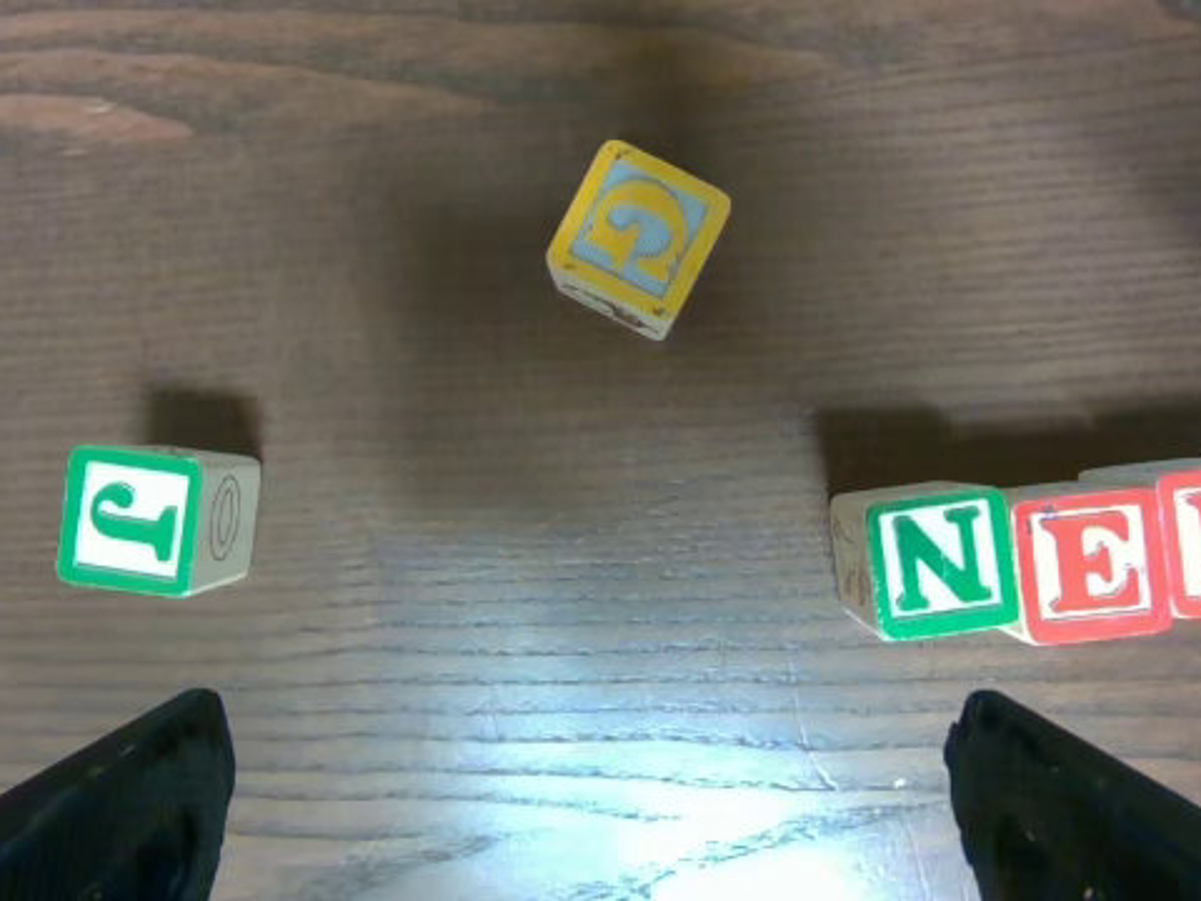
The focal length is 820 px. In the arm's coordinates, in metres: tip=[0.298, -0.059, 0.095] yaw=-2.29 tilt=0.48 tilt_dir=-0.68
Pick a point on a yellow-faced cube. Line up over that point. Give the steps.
Yellow-faced cube: pixel (641, 226)
Where the gripper would land: (589, 602)
Gap right in the picture: about 0.011 m
Gap up in the picture: about 0.083 m
Picture right, in the arm's axes = (cos(yaw), sin(yaw)) = (cos(-2.29), sin(-2.29)) = (-0.659, -0.752)
Picture up, in the arm's axes = (-sin(yaw), cos(yaw)) = (0.752, -0.659)
Move = gap right * picture right + gap up * picture up = 0.011 * (-0.659, -0.752) + 0.083 * (0.752, -0.659) = (0.055, -0.063) m
New position = tip + move = (0.298, -0.059) + (0.055, -0.063) = (0.353, -0.122) m
Length of the move = sqrt(0.055^2 + (-0.063)^2) = 0.084 m
Already lined up (within 0.02 m)? 0.084 >= 0.02, so no
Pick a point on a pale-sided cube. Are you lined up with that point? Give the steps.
Pale-sided cube: pixel (158, 511)
Where the gripper would land: (589, 602)
Gap right in the picture: about -0.092 m
Gap up in the picture: about 0.023 m
Picture right, in the arm's axes = (cos(yaw), sin(yaw)) = (cos(-2.29), sin(-2.29)) = (-0.659, -0.752)
Picture up, in the arm's axes = (-sin(yaw), cos(yaw)) = (0.752, -0.659)
Move = gap right * picture right + gap up * picture up = -0.092 * (-0.659, -0.752) + 0.023 * (0.752, -0.659) = (0.078, 0.054) m
New position = tip + move = (0.298, -0.059) + (0.078, 0.054) = (0.376, -0.005) m
Length of the move = sqrt(0.078^2 + 0.054^2) = 0.095 m
Lined up (within 0.02 m)? 0.095 >= 0.02, so no
